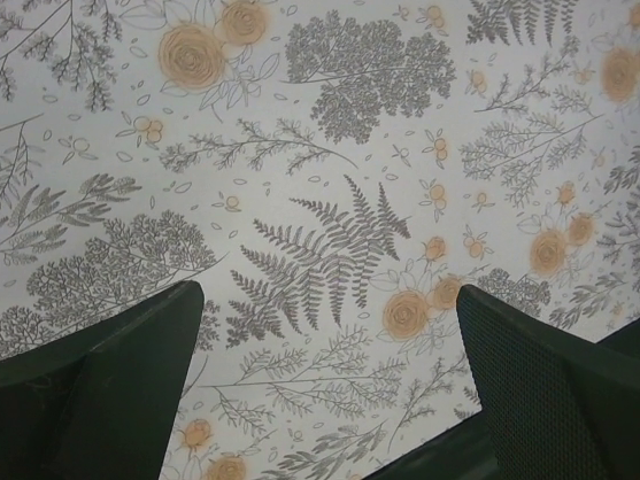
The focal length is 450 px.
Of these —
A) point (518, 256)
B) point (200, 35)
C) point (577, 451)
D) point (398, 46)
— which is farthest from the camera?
point (518, 256)

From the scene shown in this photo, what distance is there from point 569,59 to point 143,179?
1.154 ft

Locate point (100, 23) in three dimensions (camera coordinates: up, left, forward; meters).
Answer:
(0.126, 0.127, 0.261)

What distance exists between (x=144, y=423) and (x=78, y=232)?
20.0 cm

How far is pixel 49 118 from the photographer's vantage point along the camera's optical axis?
10.23 inches

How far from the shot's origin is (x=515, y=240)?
14.84 inches

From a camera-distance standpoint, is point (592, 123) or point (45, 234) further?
point (592, 123)

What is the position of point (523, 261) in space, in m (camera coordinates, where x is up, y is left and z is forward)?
(-0.018, -0.175, 0.382)

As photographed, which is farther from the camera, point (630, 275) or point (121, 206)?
point (630, 275)

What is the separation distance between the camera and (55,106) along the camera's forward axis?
260mm

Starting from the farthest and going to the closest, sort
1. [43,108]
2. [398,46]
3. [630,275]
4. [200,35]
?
[630,275] → [398,46] → [200,35] → [43,108]

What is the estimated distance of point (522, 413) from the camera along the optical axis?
0.098m

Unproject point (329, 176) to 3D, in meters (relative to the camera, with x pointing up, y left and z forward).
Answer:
(0.045, -0.007, 0.317)

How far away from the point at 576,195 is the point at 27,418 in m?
0.429

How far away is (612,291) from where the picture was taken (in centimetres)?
42.3

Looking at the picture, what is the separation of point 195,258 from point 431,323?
0.190 meters

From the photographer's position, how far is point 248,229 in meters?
0.304

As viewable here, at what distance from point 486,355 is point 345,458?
0.271 meters

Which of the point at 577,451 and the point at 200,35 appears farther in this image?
the point at 200,35

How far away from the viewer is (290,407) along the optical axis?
13.01 inches

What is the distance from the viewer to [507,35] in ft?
1.145

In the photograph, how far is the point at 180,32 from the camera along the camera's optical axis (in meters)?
0.275

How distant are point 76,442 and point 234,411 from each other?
0.253m
